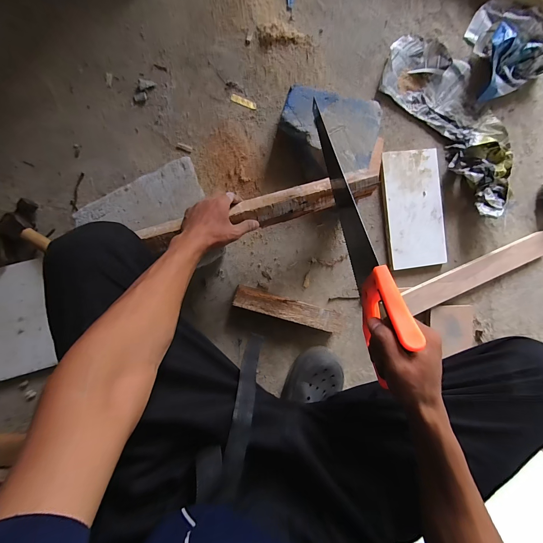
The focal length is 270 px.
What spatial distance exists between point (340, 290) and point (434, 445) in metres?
0.380

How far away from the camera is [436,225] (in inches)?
25.46

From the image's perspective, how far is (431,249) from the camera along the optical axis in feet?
2.120

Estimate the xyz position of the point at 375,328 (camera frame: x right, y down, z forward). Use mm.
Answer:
(117, 64, 304)

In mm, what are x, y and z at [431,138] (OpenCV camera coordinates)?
(381, -317, 649)

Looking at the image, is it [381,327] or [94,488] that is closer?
[94,488]

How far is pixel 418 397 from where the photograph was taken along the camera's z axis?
285mm

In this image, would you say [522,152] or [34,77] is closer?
[34,77]

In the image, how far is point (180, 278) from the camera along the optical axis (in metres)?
0.337

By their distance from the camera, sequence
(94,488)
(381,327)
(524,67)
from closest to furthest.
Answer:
(94,488) < (381,327) < (524,67)

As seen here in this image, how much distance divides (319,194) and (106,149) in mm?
458

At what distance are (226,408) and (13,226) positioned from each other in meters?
0.555

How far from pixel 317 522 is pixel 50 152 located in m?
0.788

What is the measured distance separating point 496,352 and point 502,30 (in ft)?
2.256

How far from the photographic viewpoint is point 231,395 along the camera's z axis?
13.86 inches

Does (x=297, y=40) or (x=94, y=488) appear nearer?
(x=94, y=488)

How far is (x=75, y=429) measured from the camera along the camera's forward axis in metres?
0.188

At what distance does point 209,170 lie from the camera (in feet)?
1.974

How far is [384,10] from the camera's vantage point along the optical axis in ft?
2.067

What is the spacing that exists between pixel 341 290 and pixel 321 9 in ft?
2.099

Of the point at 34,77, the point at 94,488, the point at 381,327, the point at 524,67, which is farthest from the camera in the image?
the point at 524,67

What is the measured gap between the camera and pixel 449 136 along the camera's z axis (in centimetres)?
64.6

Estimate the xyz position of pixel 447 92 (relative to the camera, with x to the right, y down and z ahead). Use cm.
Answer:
(41.9, -42.6, 64.7)
